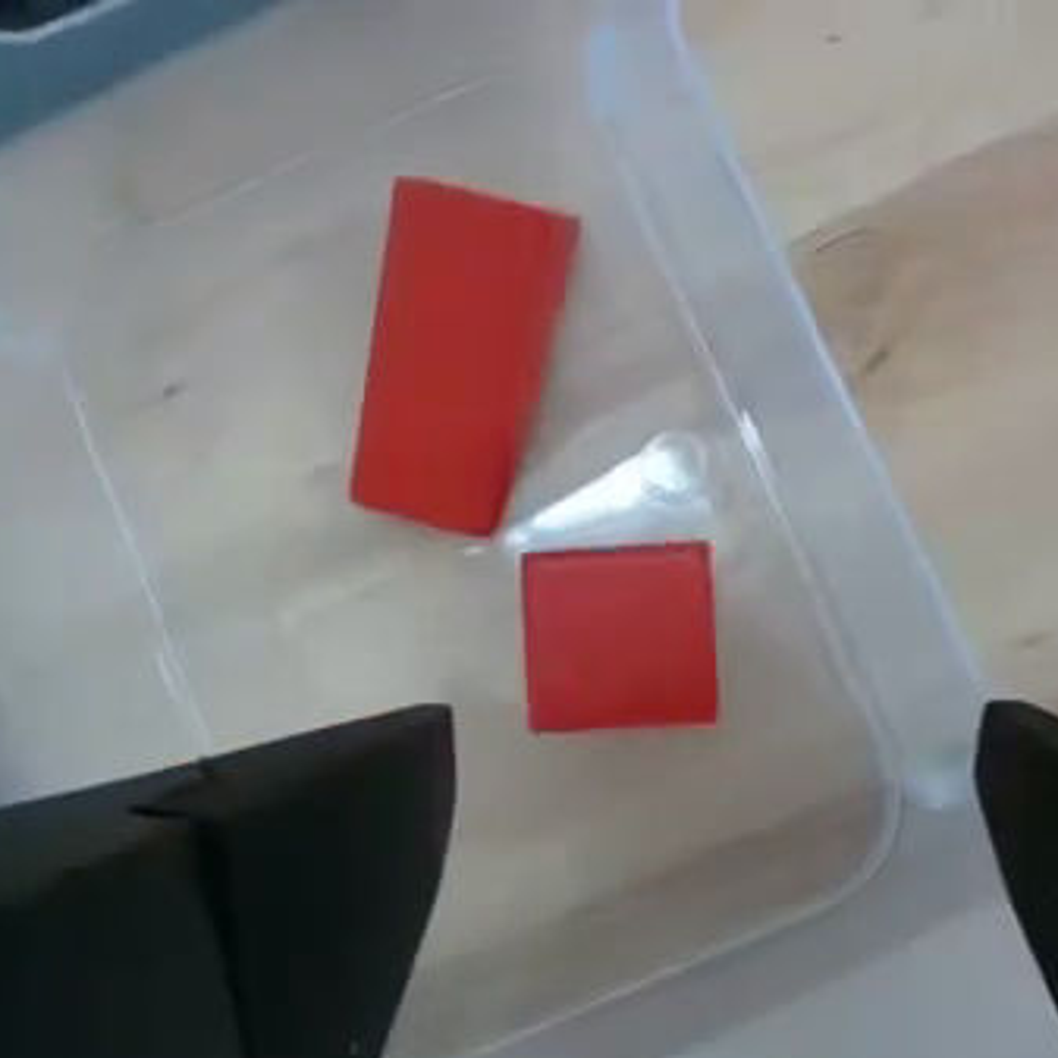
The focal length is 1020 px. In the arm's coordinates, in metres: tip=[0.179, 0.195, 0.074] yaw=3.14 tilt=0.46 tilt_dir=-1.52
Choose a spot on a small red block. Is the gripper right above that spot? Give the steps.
Small red block: at (620, 601)
Where the gripper would land: (692, 723)
Gap right in the picture ≈ -0.013 m
Gap up in the picture ≈ 0.022 m
Picture right, in the arm's axes = (cos(yaw), sin(yaw)) = (cos(3.14), sin(3.14)) = (-1.000, 0.002)
Picture up, in the arm's axes = (-sin(yaw), cos(yaw)) = (-0.002, -1.000)
Move = gap right × picture right + gap up × picture up = -0.013 × (-1.000, 0.002) + 0.022 × (-0.002, -1.000) = (0.013, -0.022) m
Goal = tip + move = (0.179, 0.195) + (0.013, -0.022) = (0.192, 0.173) m
Distance to move = √(0.013² + (-0.022)²) = 0.026 m
Lined up (within 0.02 m)? 0.026 ≥ 0.02, so no
